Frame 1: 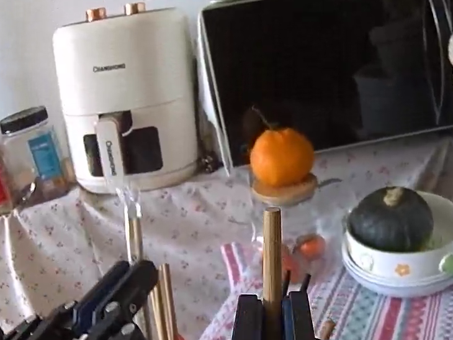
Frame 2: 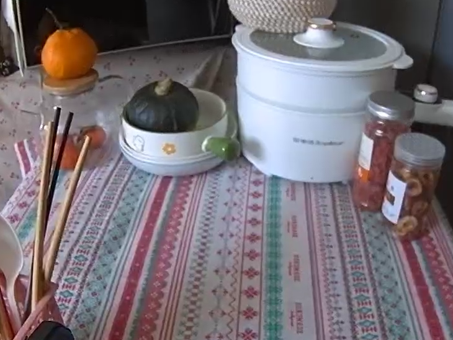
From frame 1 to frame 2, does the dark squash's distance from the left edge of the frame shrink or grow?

shrink

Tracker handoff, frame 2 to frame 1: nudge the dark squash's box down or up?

down

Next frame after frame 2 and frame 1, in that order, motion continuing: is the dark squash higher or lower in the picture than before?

lower

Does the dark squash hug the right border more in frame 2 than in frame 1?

no

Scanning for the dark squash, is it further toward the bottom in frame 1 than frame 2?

yes

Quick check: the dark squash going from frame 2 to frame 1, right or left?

right

